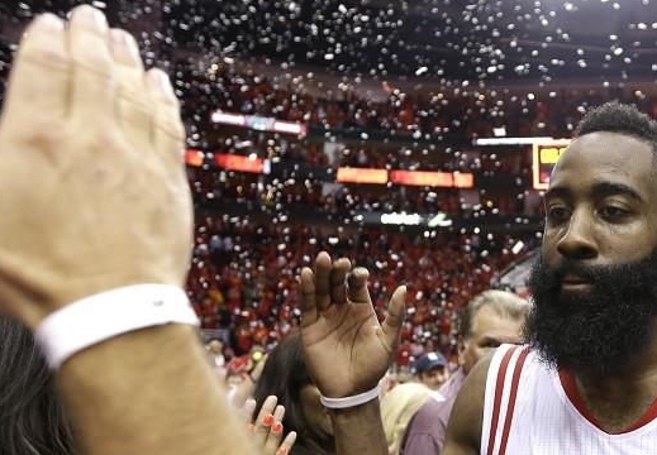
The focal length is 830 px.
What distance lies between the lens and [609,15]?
24.3 metres

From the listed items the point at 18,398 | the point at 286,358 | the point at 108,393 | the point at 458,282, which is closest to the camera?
the point at 108,393

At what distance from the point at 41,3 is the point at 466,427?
19587 mm

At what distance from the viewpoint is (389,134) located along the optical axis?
85.2 feet

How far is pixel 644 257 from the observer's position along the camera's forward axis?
197cm

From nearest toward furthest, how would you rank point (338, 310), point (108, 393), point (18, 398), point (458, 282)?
point (108, 393)
point (18, 398)
point (338, 310)
point (458, 282)

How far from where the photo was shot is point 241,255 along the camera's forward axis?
951 inches

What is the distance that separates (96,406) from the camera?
591 mm

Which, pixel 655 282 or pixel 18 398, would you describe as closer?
pixel 18 398

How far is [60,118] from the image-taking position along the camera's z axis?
0.62 m

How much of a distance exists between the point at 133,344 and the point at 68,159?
14 centimetres

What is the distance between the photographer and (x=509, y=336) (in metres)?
4.17

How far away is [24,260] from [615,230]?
165 centimetres

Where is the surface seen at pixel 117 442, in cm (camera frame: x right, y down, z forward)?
(-15, 15, 59)

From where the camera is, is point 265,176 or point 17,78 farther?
point 265,176

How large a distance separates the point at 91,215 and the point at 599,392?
1.63 metres

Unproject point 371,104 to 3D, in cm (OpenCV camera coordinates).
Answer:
(141, -398, 2722)

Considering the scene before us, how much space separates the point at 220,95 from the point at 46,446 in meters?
24.3

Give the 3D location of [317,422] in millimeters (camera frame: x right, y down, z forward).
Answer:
(-38, 660, 2767)

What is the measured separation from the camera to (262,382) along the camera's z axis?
290 cm

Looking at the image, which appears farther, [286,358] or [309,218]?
[309,218]

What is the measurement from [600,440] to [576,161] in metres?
0.69

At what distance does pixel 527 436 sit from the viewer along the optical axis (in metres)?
1.93
